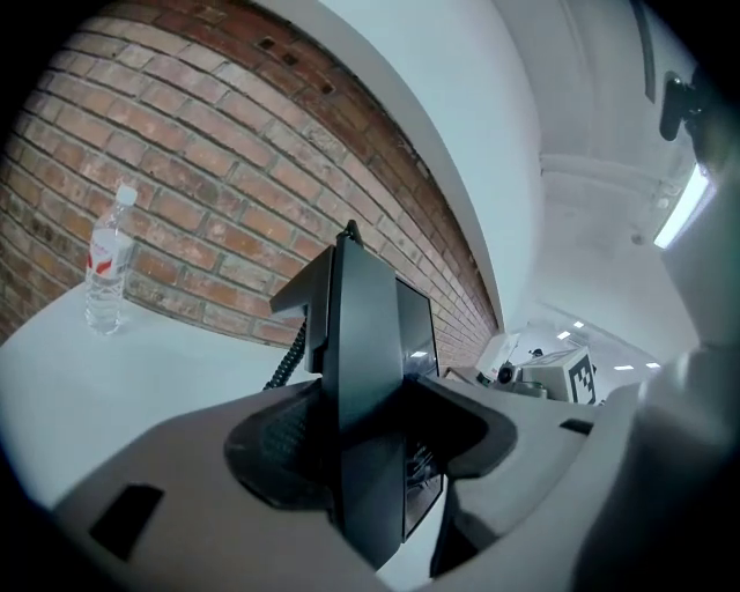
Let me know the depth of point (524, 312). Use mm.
That's 2174 millimetres.
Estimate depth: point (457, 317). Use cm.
Depth: 109.9 centimetres.
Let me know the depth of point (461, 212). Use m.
Roughly 0.578 metres from the viewpoint.
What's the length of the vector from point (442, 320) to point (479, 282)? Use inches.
17.6 inches or so.
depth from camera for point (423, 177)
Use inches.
Approximately 20.5 inches.
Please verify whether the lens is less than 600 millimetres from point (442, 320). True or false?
false
